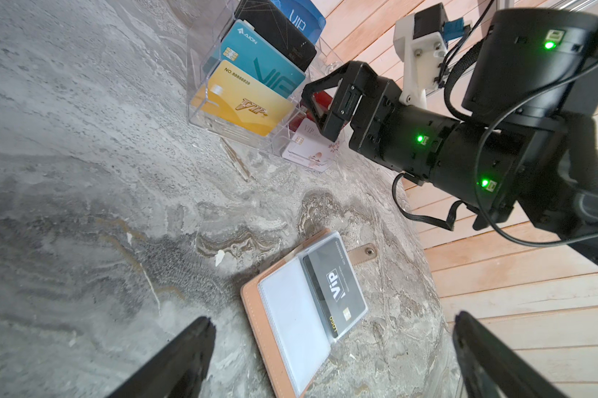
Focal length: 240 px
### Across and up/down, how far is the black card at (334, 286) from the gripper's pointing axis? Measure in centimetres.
0.5 cm to the right, then 12.8 cm down

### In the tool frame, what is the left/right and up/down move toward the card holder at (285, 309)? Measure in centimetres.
4.0 cm to the left, then 10.2 cm down

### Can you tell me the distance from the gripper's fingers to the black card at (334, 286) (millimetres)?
187 mm

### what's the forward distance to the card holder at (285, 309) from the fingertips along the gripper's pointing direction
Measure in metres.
0.089 m

